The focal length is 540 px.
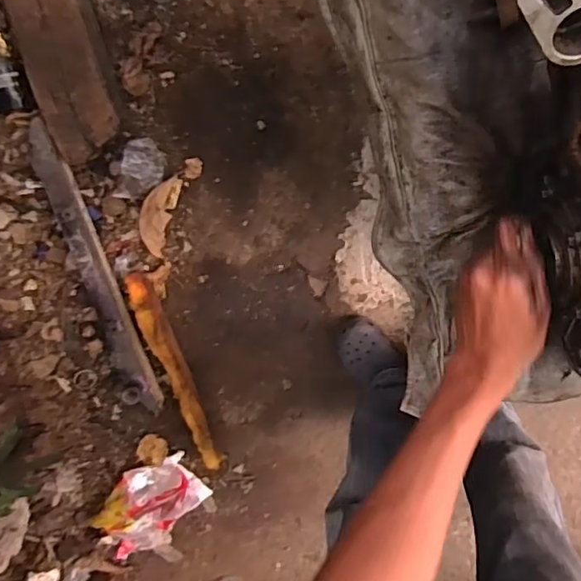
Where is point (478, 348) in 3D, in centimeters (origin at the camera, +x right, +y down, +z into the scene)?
(15.0, 4.5, 41.6)

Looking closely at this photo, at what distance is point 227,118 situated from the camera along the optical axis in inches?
39.65

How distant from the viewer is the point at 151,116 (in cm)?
100.6

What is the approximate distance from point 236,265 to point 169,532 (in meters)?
0.589

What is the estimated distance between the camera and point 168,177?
1032mm

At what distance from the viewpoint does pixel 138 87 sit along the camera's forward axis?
991 millimetres

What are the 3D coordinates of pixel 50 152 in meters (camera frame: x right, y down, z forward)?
(-0.391, -0.238, 0.958)

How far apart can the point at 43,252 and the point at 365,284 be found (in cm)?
59.0

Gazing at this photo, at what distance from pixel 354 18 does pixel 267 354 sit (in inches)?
30.85

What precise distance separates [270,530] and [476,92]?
3.670ft

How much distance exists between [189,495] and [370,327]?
50.5cm

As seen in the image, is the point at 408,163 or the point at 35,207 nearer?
the point at 408,163

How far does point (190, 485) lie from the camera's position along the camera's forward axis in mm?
1193

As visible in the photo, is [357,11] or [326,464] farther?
[326,464]

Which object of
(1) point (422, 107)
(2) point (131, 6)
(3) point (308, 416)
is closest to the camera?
(1) point (422, 107)

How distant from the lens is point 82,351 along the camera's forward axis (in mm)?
1093

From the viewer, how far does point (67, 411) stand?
1.119 metres

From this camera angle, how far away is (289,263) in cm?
108.8

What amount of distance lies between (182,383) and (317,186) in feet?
1.470

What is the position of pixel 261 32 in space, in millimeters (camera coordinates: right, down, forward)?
(-49, -472, 959)

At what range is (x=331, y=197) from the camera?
1044 mm

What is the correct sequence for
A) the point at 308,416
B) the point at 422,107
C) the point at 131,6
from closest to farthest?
the point at 422,107 < the point at 131,6 < the point at 308,416

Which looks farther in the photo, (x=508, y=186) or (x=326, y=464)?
(x=326, y=464)
